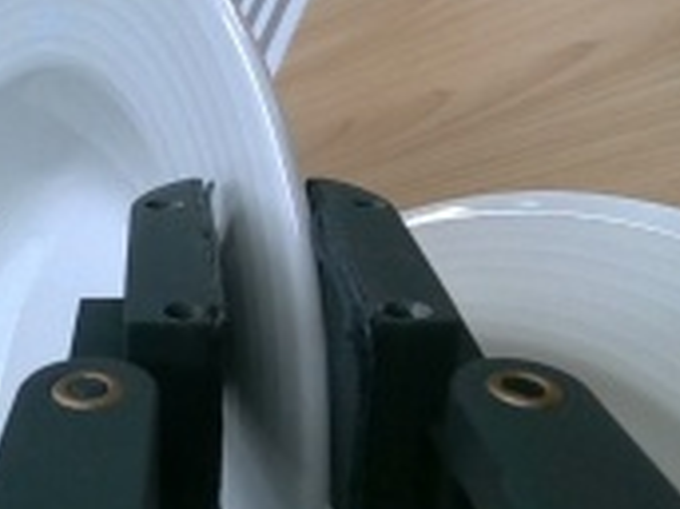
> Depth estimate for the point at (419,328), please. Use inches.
3.0 in
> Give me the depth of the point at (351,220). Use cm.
9.5 cm
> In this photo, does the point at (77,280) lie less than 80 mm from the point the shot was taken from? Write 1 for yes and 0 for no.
0
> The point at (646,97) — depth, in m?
0.247 m
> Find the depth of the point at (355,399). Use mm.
79 mm
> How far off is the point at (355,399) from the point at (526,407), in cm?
1.5 cm
